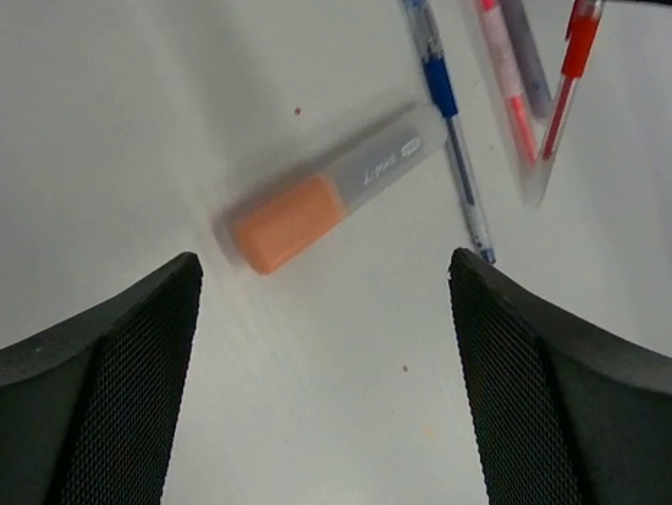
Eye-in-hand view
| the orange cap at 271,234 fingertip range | 6.9 cm. |
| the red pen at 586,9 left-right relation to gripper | Right. |
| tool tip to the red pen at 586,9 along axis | 14.7 cm. |
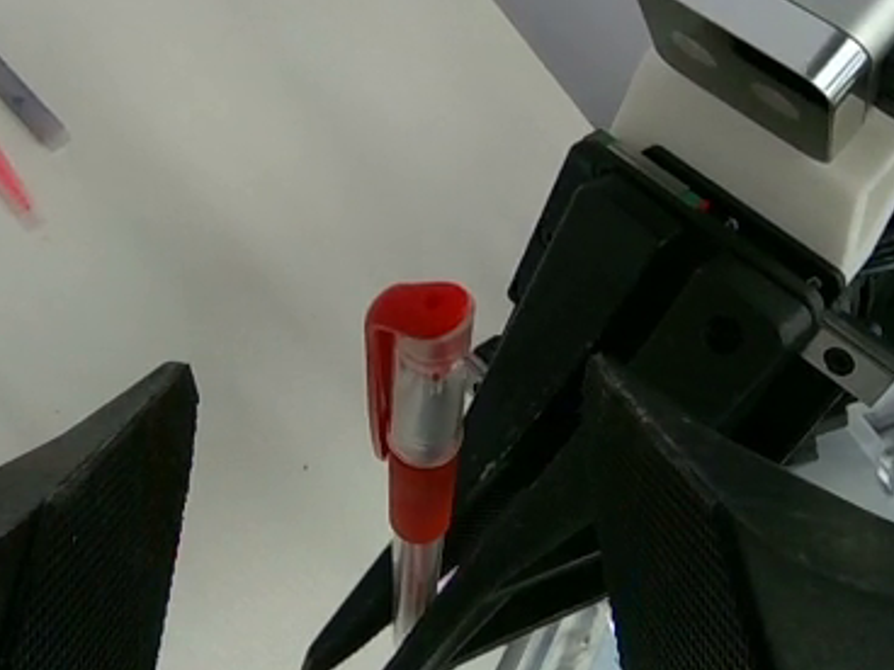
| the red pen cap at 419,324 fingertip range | 3.9 cm. |
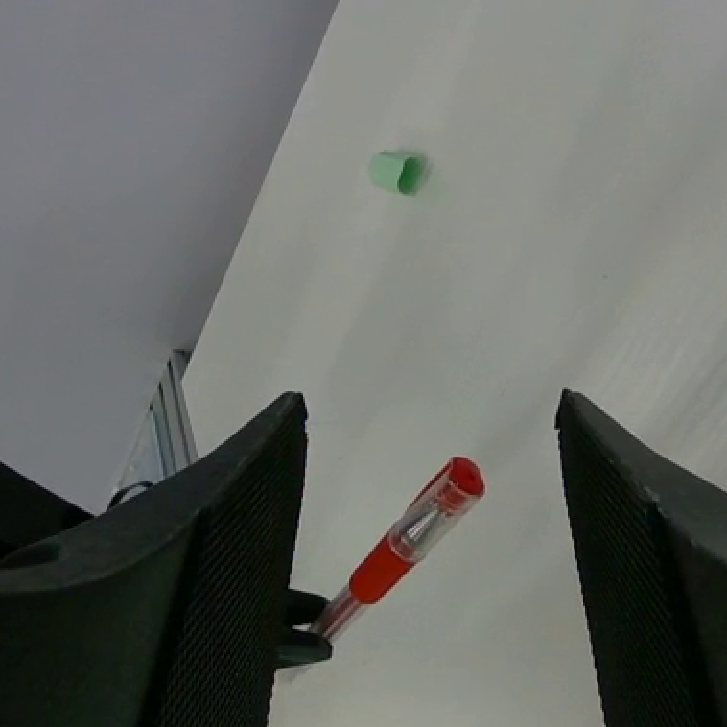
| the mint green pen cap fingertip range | 31.2 cm. |
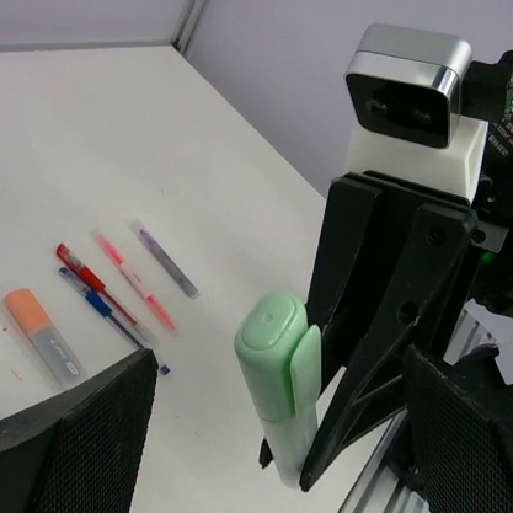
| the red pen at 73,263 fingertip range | 40.9 cm. |
